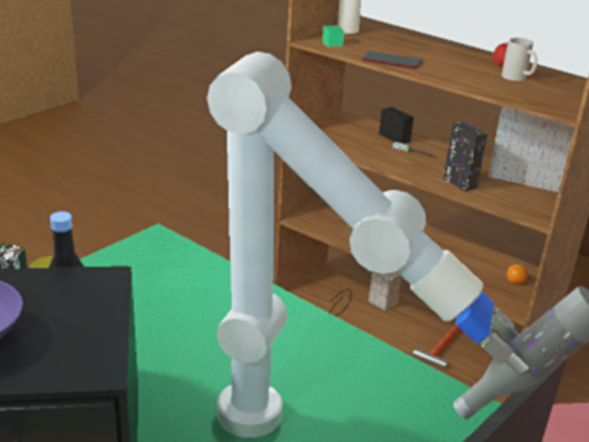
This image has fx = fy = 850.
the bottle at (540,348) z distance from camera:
1067 mm
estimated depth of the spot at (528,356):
1075 mm
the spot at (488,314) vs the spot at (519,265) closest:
the spot at (488,314)
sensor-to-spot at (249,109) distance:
1042 mm
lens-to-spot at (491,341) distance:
1062 mm
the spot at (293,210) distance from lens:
2868 mm
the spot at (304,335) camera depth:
1536 mm
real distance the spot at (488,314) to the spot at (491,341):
46 mm
